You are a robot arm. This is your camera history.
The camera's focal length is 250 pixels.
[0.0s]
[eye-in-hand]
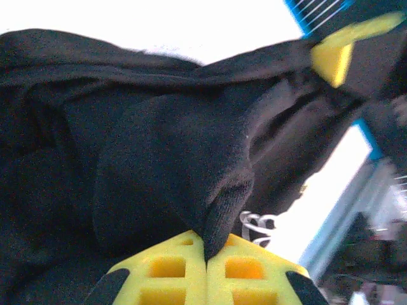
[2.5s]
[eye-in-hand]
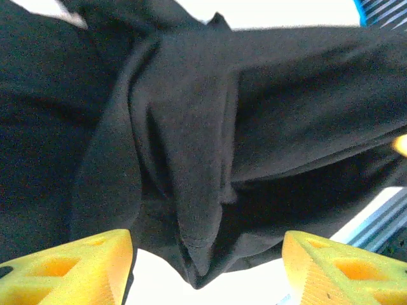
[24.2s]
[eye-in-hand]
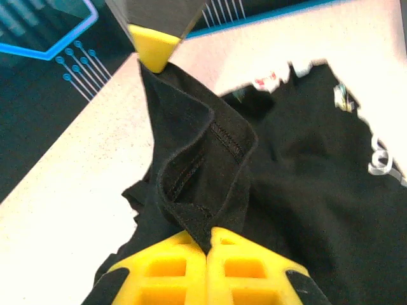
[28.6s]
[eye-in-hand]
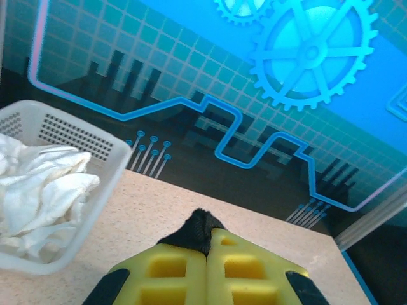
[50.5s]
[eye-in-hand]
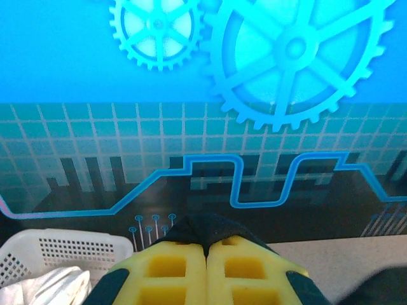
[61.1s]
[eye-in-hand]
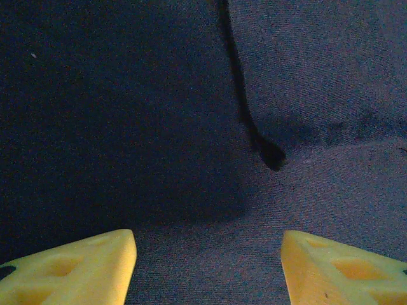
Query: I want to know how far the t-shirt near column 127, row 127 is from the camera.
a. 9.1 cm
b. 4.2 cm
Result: a
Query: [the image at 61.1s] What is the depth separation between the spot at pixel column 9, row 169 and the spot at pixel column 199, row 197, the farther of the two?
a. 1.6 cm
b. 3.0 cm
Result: b
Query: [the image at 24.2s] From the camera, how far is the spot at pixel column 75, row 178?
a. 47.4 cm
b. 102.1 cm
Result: a
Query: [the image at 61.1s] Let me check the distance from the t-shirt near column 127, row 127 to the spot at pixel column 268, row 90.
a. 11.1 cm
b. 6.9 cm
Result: b
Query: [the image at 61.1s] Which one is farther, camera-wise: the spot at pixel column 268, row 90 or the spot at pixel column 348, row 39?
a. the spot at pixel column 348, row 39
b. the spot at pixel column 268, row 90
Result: a
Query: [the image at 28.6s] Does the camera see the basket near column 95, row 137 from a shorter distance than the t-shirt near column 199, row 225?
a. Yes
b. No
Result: b
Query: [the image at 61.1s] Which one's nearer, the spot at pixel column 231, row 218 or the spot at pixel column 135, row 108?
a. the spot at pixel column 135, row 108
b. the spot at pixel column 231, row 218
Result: a
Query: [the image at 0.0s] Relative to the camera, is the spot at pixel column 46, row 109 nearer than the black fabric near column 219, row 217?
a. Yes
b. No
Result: b
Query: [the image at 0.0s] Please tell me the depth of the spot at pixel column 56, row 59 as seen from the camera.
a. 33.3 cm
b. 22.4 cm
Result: b
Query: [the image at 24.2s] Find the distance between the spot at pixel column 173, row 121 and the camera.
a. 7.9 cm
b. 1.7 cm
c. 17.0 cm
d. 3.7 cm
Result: c
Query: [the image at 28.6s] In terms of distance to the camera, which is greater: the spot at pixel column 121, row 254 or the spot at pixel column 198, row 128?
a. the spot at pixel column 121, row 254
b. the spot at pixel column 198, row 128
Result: b
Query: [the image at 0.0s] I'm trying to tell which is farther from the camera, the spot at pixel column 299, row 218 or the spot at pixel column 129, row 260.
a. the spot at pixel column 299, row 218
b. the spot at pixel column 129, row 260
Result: a
